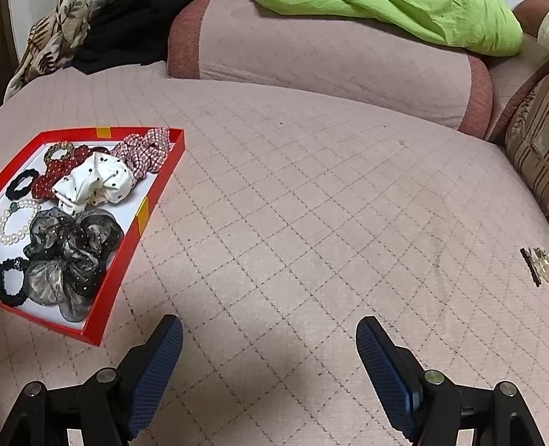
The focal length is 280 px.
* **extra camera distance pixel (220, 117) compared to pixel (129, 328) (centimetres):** 22.4
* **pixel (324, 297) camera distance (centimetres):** 22.7
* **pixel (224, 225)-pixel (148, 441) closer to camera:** pixel (148, 441)
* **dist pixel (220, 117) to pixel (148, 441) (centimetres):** 41.3
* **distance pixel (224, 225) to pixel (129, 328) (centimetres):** 13.1
